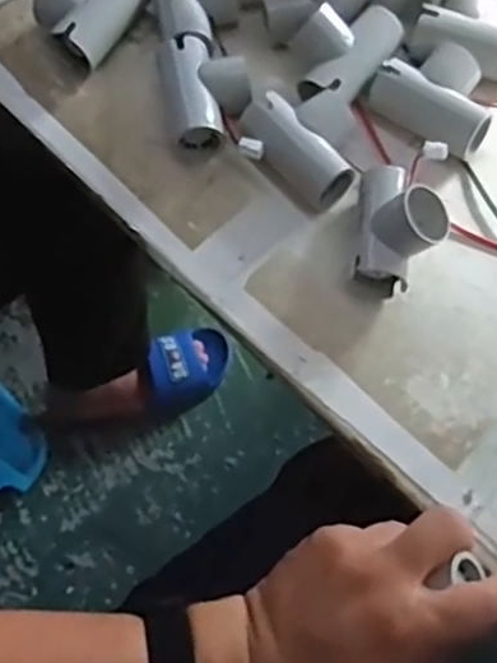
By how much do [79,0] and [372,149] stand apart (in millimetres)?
217

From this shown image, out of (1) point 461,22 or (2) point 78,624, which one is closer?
(2) point 78,624

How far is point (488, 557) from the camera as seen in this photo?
40.3 centimetres

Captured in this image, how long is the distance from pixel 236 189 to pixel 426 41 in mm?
160

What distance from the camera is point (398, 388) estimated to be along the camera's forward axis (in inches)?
17.54

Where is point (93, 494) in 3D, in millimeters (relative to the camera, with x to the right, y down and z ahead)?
(-226, 239, 1176)

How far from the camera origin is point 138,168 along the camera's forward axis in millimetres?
526

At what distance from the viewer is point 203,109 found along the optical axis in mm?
499

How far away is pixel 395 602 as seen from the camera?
353 millimetres

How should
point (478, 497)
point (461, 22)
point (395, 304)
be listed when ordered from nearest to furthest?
point (478, 497), point (395, 304), point (461, 22)

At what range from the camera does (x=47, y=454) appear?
1198 millimetres

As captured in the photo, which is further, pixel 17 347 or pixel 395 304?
pixel 17 347

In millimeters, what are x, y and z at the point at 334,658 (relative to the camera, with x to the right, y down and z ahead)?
(39, 147, 351)

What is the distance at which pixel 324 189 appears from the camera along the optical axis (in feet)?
1.567

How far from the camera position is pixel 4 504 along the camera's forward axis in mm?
1165

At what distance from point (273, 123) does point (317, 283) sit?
10.4cm

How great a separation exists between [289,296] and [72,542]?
2.639ft

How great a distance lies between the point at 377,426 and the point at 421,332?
0.066 m

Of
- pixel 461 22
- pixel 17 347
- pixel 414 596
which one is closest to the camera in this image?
pixel 414 596

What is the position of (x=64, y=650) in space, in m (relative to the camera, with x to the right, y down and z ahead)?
(-0.082, 0.142, 0.356)

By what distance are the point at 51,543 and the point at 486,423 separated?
0.868 meters

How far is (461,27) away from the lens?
0.511 metres

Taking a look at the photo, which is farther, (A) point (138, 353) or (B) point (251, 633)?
(A) point (138, 353)
